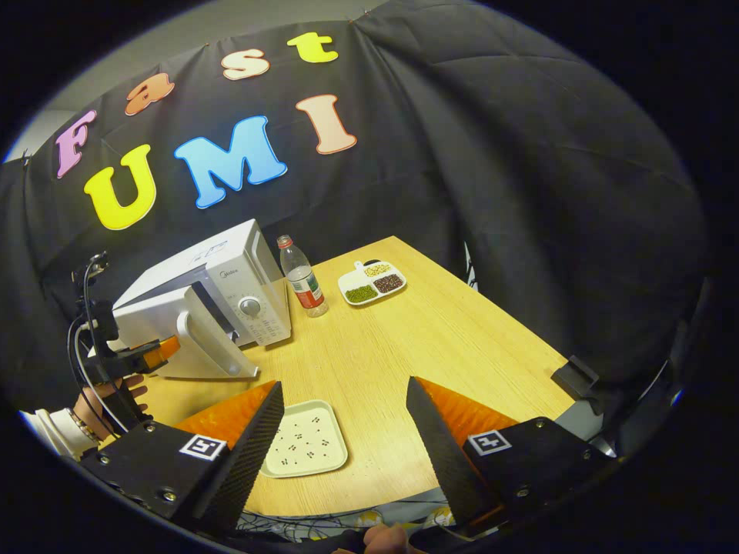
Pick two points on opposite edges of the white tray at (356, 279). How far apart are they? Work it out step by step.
True size ≈ 16.1 cm
Edge pixels: (340, 291), (397, 268)
Size in the image = √((397 - 340)² + (291 - 268)²) = 61 px
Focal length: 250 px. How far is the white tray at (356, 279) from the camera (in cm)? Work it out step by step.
Depth = focal length · true size / size in the image = 250 · 16.1 / 61 = 66.0 cm
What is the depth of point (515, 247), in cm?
59.3
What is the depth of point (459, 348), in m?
0.376
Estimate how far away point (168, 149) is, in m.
0.551
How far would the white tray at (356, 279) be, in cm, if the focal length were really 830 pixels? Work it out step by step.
Depth = focal length · true size / size in the image = 830 · 16.1 / 61 = 219.1 cm
